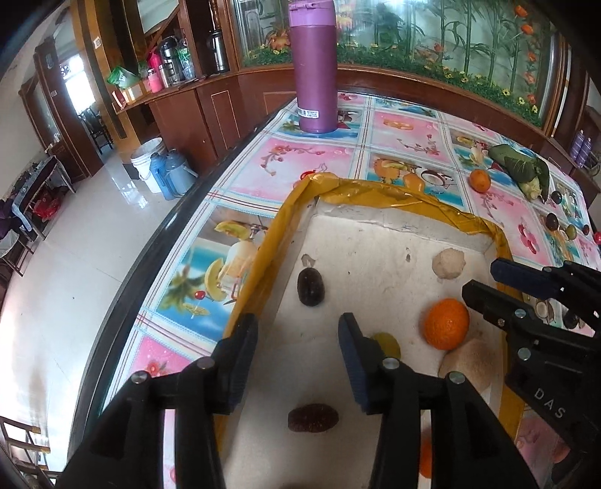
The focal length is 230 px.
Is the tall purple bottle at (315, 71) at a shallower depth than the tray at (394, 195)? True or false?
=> false
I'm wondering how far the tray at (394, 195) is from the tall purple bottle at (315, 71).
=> 22.0 cm
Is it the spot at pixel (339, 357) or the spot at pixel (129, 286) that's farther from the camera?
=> the spot at pixel (129, 286)
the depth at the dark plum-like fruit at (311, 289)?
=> 15.0 cm
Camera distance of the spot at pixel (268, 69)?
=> 86.4 cm
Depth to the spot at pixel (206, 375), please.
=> 7.0 cm
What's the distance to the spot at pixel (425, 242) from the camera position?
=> 18.1 cm
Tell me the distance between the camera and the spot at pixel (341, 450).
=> 10.4 cm
